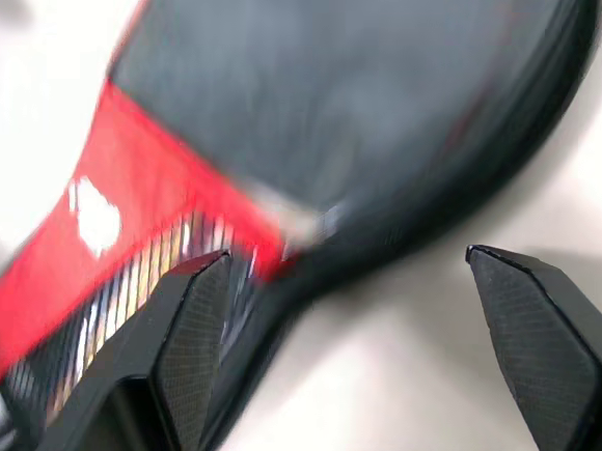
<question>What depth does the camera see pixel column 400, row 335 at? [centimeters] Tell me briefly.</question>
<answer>From the viewpoint of this photo, pixel column 400, row 335 is 11.4 cm away.</answer>
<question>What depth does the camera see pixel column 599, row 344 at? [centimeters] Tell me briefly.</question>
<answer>From the viewpoint of this photo, pixel column 599, row 344 is 6.1 cm away.</answer>
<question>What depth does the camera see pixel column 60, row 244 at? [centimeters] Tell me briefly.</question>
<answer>From the viewpoint of this photo, pixel column 60, row 244 is 17.3 cm away.</answer>
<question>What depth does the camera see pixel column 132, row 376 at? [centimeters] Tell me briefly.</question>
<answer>From the viewpoint of this photo, pixel column 132, row 376 is 5.9 cm away.</answer>
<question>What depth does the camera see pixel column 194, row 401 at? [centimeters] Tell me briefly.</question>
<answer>From the viewpoint of this photo, pixel column 194, row 401 is 7.3 cm away.</answer>
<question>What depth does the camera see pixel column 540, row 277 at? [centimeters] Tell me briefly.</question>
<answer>From the viewpoint of this photo, pixel column 540, row 277 is 7.5 cm away.</answer>
